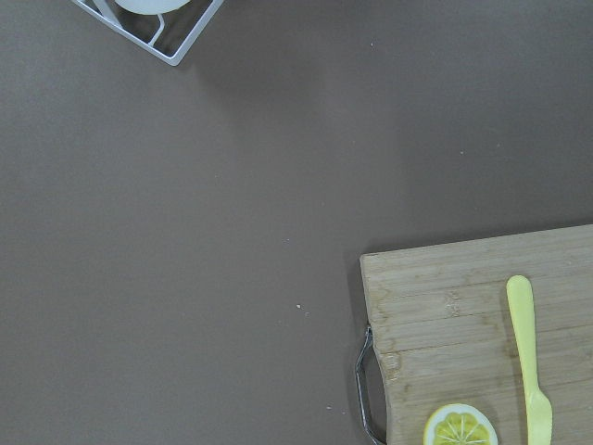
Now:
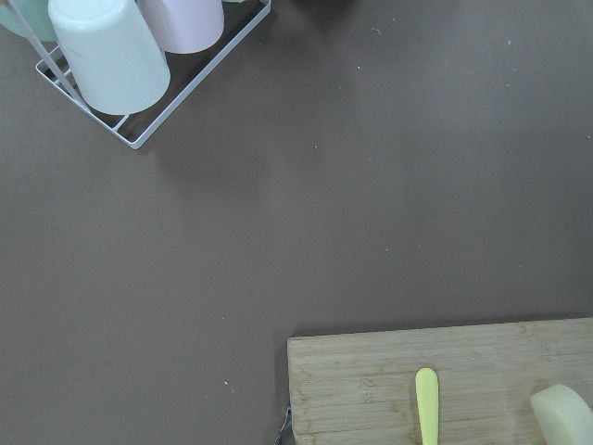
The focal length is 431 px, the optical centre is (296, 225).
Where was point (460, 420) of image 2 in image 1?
[559, 329]
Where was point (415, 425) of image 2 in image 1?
[509, 337]
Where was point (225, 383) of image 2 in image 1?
[298, 306]
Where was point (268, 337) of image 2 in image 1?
[338, 256]
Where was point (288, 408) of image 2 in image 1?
[368, 327]
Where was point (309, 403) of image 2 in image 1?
[391, 321]
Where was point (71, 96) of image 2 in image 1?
[100, 12]
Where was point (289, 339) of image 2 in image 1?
[362, 256]
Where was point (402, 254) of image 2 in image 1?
[479, 156]
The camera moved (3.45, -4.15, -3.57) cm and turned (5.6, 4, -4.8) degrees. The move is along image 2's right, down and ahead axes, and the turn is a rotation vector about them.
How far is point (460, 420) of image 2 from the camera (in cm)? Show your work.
Same point in image 1: (559, 329)
Lens distortion: small
With the camera's turn undone = (559, 329) rotated by (-5.6, -4, 4.8) degrees = (515, 390)
Disparity in x = 515 - 460 = 55 px
Pixels from centre = 515 - 296 = 219 px
Depth = (focal length * move right - pixels from centre * move ahead) / disparity = (431 * 3.45 - 219 * (-3.57)) / 55 = (1486.95 - (-781.83)) / 55 = 2268.78 / 55 = 41.3 cm
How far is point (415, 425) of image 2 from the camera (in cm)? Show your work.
Same point in image 1: (509, 337)
Lens distortion: small
With the camera's turn undone = (509, 337) rotated by (-5.6, -4, 4.8) degrees = (467, 395)
Disparity in x = 467 - 415 = 52 px
Pixels from centre = 467 - 296 = 171 px
Depth = (focal length * move right - pixels from centre * move ahead) / disparity = (431 * 3.45 - 171 * (-3.57)) / 52 = (1486.95 - (-610.47)) / 52 = 2097.42 / 52 = 40.3 cm
